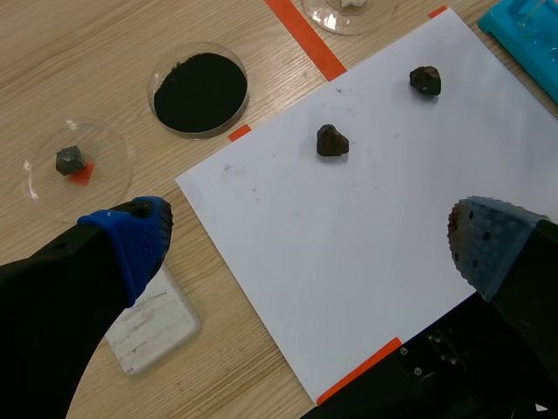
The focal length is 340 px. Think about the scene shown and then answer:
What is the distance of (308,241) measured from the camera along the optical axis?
272 millimetres

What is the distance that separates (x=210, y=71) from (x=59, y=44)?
15.3cm

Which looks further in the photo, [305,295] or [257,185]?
[257,185]

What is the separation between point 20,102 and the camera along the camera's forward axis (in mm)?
311

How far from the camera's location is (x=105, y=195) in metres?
0.29

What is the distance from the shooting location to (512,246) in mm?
82

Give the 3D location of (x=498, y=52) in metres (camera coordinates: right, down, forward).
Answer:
(0.196, -0.148, 0.307)

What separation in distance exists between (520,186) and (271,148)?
0.21m

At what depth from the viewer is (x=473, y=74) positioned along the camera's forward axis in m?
0.30

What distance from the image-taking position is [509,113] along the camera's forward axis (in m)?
0.29

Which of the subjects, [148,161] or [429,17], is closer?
[148,161]

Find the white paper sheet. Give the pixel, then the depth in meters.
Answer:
(366, 262), 0.267 meters

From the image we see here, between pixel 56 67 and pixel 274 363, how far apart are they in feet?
1.08

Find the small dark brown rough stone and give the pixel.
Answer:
[331, 140]

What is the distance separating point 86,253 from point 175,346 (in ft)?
0.64

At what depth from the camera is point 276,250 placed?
0.27 metres

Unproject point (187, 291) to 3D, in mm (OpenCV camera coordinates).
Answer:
(-73, 59, 266)

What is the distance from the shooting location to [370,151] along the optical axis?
289 mm

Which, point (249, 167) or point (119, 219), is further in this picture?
point (249, 167)
